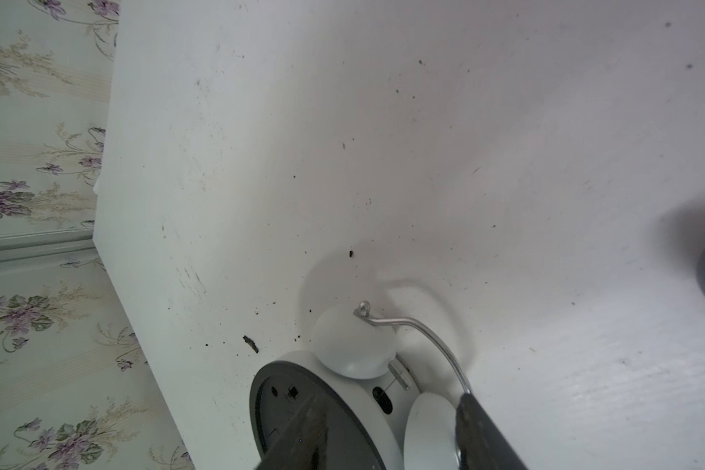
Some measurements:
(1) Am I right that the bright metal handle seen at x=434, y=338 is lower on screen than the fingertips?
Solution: No.
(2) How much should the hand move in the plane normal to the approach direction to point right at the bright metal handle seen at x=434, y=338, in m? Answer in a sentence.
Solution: In gripper coordinates, pointing the fingers straight at the bright metal handle seen at x=434, y=338 calls for a shift of 0.025 meters to the right and 0.030 meters down.
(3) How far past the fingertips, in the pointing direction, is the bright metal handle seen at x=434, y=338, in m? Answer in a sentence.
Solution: The forward distance from the fingertips along the tool axis to the bright metal handle seen at x=434, y=338 is 0.062 meters.
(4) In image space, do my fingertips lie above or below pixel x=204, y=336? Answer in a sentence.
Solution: The fingertips appear below pixel x=204, y=336 in the photo.
